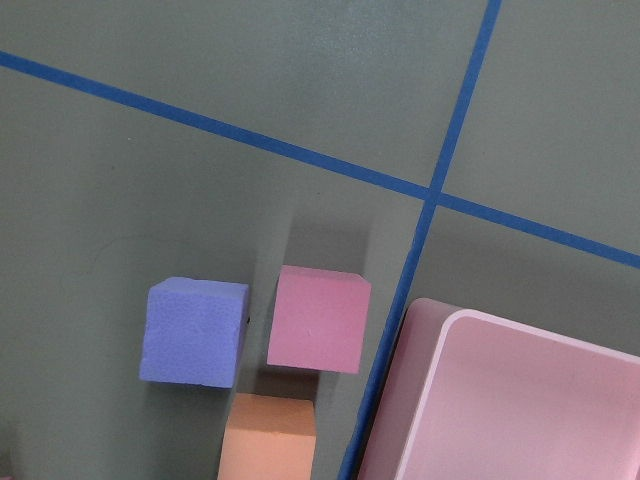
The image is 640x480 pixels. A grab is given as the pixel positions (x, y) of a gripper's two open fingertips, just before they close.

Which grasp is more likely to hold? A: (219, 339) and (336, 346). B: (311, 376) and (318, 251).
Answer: B

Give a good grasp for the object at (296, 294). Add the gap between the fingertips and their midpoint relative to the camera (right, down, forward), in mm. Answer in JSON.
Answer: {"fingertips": [[258, 307], [373, 321]], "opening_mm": 82, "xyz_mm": [-2, 53, 326]}

